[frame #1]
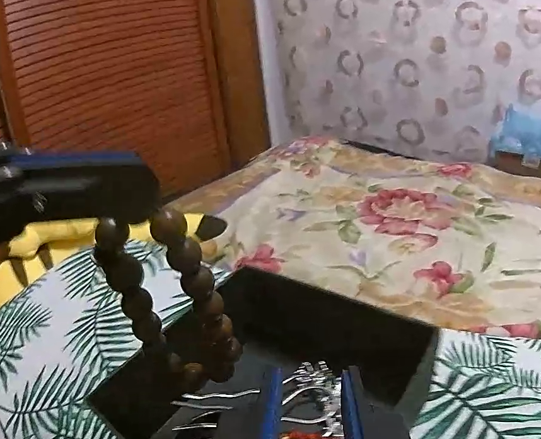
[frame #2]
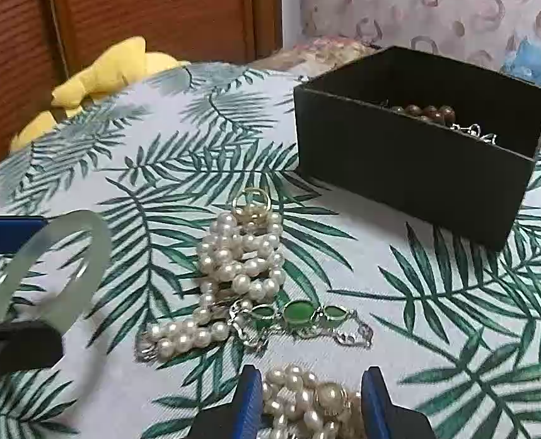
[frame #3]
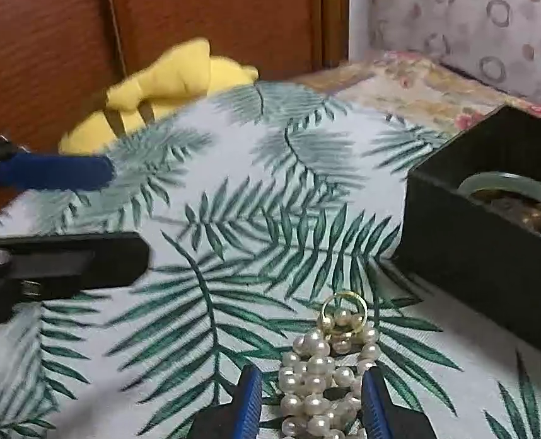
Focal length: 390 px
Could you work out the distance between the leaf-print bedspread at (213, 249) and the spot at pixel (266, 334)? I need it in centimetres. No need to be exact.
Just about 7 centimetres.

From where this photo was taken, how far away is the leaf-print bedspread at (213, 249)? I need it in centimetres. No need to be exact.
Around 22 centimetres.

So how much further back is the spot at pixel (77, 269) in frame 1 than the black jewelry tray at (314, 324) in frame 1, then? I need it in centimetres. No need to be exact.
Depth difference is 19 centimetres.

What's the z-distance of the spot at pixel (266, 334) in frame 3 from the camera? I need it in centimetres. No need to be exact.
About 17 centimetres from the camera.

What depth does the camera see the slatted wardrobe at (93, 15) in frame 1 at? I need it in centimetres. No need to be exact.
Somewhere near 89 centimetres.

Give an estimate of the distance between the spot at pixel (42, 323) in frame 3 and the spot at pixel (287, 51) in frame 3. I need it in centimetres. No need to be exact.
It comes to 121 centimetres.

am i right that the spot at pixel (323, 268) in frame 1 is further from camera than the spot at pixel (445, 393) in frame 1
Yes

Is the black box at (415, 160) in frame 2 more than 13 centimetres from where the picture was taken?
Yes

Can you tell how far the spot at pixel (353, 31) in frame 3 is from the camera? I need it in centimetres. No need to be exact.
Depth: 218 centimetres.

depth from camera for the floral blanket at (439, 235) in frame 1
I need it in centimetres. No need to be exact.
The floral blanket at (439, 235) in frame 1 sits about 87 centimetres away.

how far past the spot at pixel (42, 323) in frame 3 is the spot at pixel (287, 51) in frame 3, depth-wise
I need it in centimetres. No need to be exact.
It's 103 centimetres farther away.

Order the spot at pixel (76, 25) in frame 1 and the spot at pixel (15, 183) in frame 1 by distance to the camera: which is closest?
The spot at pixel (15, 183) in frame 1 is the nearer one.

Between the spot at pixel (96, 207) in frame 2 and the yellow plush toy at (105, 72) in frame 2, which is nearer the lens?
The spot at pixel (96, 207) in frame 2, by the look of it.

